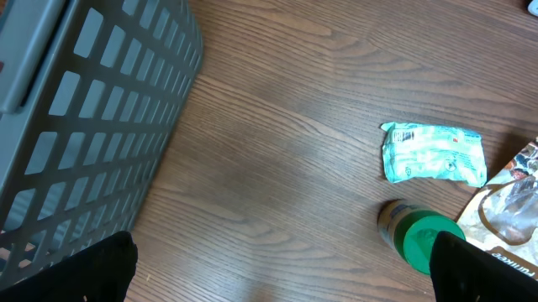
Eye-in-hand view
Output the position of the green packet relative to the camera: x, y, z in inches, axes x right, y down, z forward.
(7.8, -0.1, 13.3)

